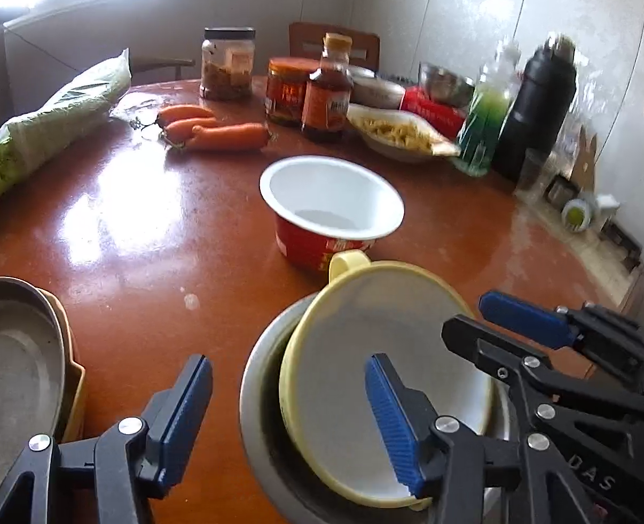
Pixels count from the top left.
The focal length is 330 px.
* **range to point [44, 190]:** 262 mm
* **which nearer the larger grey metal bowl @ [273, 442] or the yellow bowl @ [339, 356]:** the larger grey metal bowl
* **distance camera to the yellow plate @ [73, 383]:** 109 mm
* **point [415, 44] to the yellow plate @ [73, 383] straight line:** 1400 mm
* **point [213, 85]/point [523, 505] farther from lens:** point [213, 85]
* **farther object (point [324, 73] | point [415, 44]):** point [415, 44]
